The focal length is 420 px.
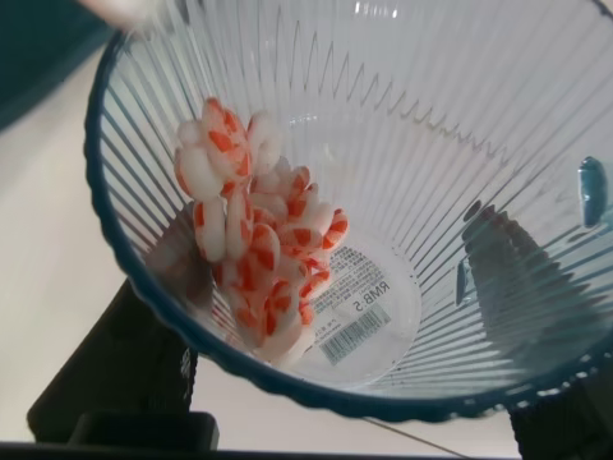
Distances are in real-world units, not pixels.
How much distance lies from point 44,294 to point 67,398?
0.33m

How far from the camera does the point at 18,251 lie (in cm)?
27.7

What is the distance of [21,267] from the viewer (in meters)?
0.29

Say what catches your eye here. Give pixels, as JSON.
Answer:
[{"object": "solid", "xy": [258, 230]}]

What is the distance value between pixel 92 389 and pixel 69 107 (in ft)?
0.82

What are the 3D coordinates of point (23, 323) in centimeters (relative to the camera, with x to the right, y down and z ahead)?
(-22.7, 7.5, 32.8)

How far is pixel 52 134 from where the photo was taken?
0.847 feet

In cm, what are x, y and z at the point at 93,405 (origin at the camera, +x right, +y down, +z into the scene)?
(-3.4, 2.8, 6.6)

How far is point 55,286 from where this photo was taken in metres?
0.35

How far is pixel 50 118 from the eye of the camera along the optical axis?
250 millimetres

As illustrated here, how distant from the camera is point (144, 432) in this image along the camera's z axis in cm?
6.2

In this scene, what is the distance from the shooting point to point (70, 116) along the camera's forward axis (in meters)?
0.27

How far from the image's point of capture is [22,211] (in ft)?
0.86

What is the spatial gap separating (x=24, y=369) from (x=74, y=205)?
0.17 metres
